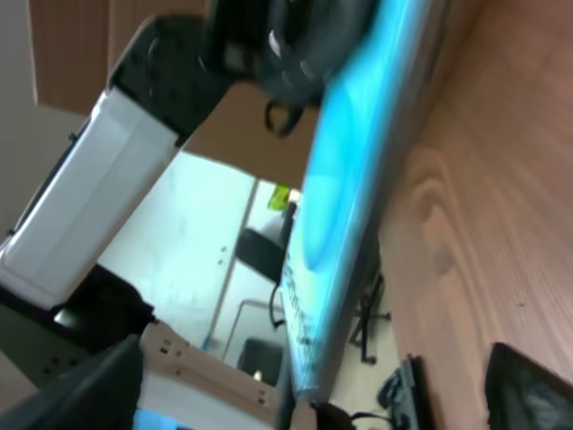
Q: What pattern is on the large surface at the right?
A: Wood grain
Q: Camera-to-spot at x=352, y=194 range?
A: The camera is 0.09 m from the spot at x=352, y=194.
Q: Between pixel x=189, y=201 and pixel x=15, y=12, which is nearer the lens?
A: That would be pixel x=15, y=12.
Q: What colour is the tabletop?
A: The tabletop is brown.
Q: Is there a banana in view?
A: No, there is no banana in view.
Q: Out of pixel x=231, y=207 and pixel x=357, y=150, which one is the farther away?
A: The more distant is pixel x=231, y=207.
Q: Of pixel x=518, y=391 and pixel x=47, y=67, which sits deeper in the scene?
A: It would be pixel x=47, y=67.
